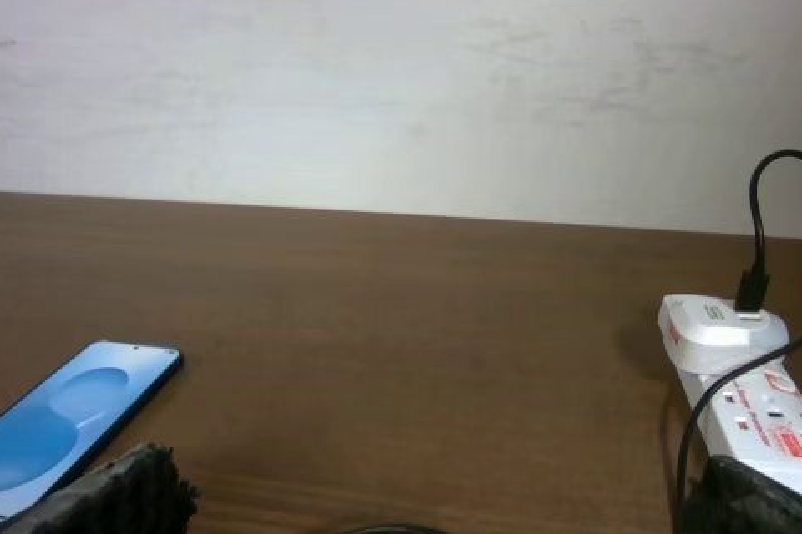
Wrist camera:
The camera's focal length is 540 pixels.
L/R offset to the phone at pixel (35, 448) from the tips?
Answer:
23.2 cm to the left
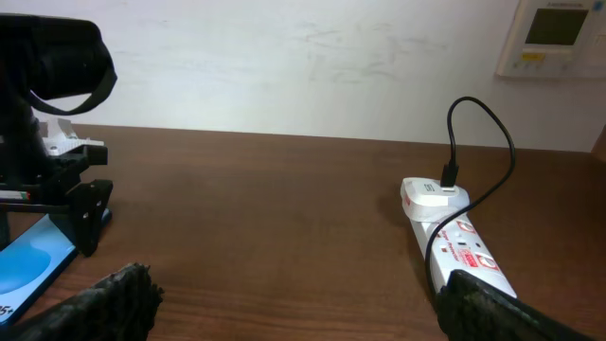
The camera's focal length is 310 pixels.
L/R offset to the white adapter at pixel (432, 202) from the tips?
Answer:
14.7 cm to the right
